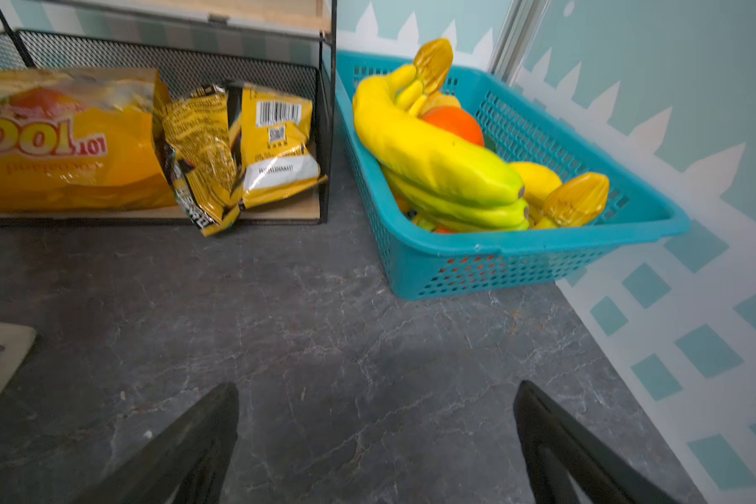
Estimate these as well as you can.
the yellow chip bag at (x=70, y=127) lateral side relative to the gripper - left
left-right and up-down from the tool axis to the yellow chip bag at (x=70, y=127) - 8.6 inches left / 2.5 inches up
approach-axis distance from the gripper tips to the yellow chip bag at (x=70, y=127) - 6.2 inches
